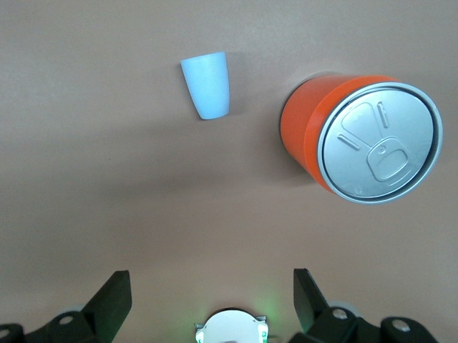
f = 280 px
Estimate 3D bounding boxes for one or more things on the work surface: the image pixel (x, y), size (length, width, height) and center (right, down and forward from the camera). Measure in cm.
orange can: [364, 139]; [17.7, 15.9, 20.8]; [18.9, -6.9, 45.5] cm

